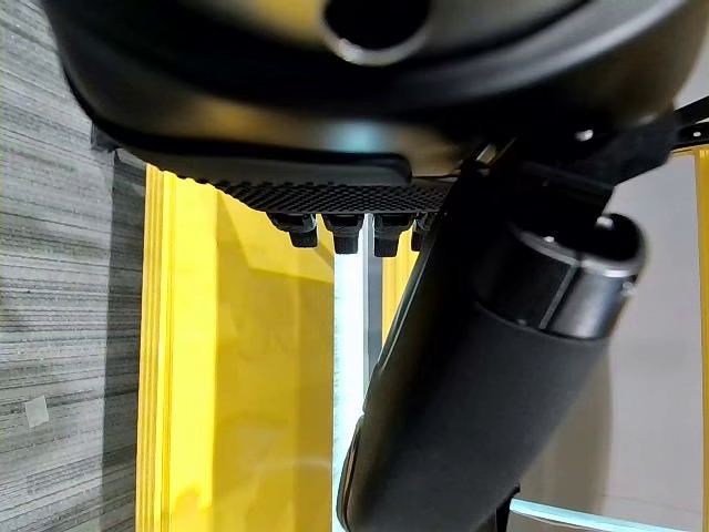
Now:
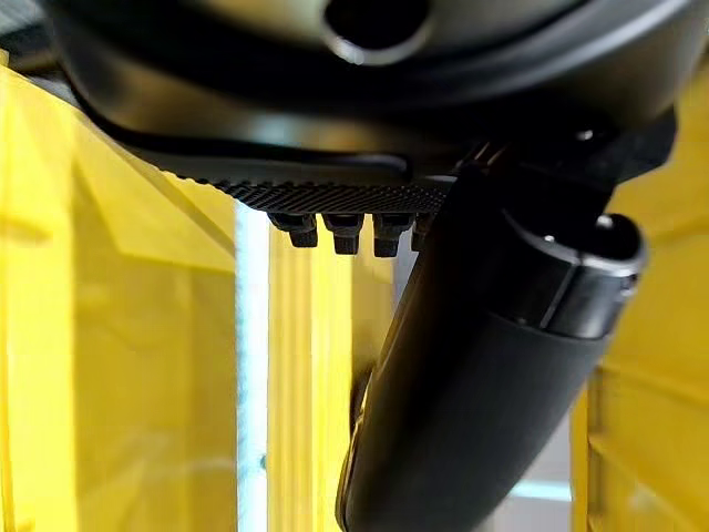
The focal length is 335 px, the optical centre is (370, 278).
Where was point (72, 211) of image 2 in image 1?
[218, 235]
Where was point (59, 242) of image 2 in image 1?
[208, 260]
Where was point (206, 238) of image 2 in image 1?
[311, 256]
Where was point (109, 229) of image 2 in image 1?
[242, 250]
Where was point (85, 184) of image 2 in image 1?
[227, 213]
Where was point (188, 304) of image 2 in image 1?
[297, 314]
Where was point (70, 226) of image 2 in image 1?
[216, 248]
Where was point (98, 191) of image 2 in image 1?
[235, 218]
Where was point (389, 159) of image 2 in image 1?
on the gripper
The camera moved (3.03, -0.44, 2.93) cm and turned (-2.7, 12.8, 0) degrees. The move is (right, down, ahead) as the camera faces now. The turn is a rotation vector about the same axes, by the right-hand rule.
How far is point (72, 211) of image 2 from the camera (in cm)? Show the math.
In image 1: (218, 235)
Lens distortion: small
With the camera's turn undone = (218, 235) rotated by (2.7, -12.8, 0) degrees = (114, 211)
Parallax in x = 114 - 72 = 42 px
Pixels from centre = 114 - 370 = -256 px
Depth = (focal length * move right - pixels from centre * move ahead) / parallax = (335 * 3.03 - (-256) * 2.93) / 42 = (1015.05 - (-750.08)) / 42 = 1765.13 / 42 = 42.0 cm
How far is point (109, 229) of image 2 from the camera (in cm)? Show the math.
In image 1: (242, 250)
Lens distortion: small
With the camera's turn undone = (242, 250) rotated by (2.7, -12.8, 0) degrees = (145, 230)
Parallax in x = 145 - 109 = 36 px
Pixels from centre = 145 - 370 = -225 px
Depth = (focal length * move right - pixels from centre * move ahead) / parallax = (335 * 3.03 - (-225) * 2.93) / 36 = (1015.05 - (-659.25)) / 36 = 1674.3 / 36 = 46.5 cm
